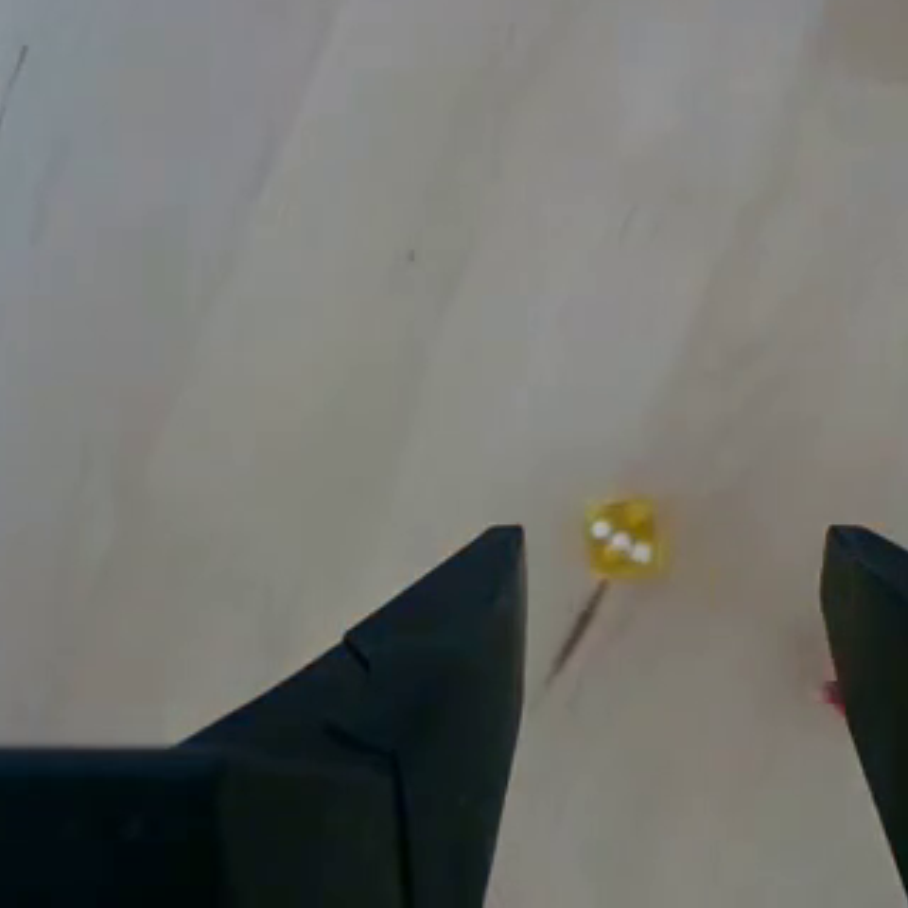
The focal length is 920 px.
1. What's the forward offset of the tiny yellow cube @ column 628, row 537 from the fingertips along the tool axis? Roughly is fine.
It's 9 cm.
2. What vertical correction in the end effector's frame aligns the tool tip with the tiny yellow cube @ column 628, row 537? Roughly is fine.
You'd move 4 cm down.
